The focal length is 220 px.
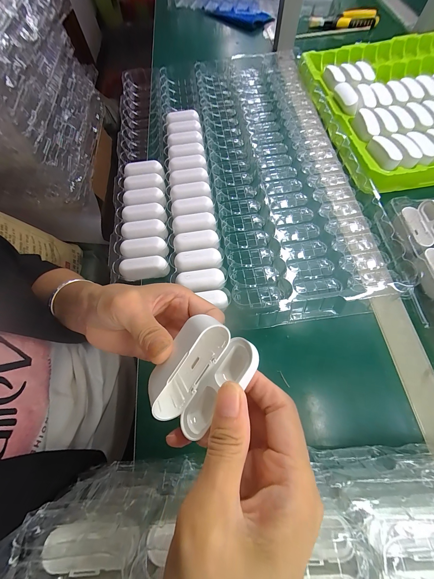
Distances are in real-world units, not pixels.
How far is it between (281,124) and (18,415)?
57.0 cm

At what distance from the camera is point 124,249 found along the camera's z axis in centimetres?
30.6

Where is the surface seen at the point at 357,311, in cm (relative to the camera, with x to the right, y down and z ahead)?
(17.5, 2.8, 27.6)

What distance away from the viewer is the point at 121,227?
31.9cm

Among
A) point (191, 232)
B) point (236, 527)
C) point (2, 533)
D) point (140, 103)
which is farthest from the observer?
point (140, 103)

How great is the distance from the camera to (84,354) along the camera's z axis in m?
0.31

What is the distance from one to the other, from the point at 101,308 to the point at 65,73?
41.83 inches

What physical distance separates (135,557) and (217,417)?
5.32 inches

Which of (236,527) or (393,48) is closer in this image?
(236,527)

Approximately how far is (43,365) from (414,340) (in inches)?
16.35

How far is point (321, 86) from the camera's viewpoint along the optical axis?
43.6 cm

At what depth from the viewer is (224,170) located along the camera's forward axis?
14.99 inches

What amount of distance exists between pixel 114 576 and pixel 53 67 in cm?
114.0

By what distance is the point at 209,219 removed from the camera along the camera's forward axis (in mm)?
320

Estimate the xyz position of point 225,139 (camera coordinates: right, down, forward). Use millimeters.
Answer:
(16, -280, 415)

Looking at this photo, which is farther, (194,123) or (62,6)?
(62,6)

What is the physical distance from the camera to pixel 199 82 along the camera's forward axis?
1.530 ft

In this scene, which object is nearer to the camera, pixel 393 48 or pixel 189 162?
pixel 189 162

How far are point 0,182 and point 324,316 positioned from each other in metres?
1.04

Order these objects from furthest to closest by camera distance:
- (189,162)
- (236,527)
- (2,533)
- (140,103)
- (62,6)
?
1. (62,6)
2. (140,103)
3. (189,162)
4. (2,533)
5. (236,527)

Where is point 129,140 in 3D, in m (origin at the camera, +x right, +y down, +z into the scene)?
(-0.164, -0.280, 0.417)

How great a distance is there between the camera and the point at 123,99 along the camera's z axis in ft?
1.45

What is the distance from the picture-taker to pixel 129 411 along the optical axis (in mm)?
352
